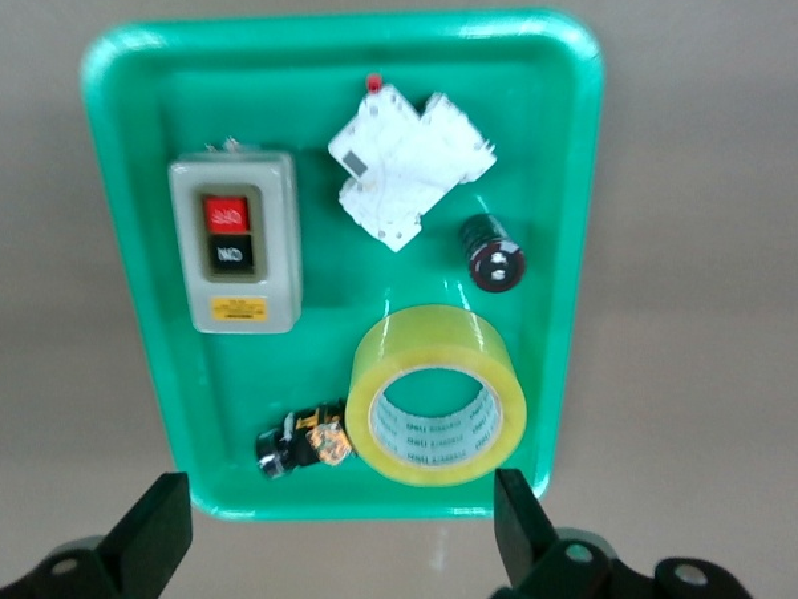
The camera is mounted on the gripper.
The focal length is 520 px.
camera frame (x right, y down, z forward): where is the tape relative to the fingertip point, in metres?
(0.059, 0.047, 0.179)

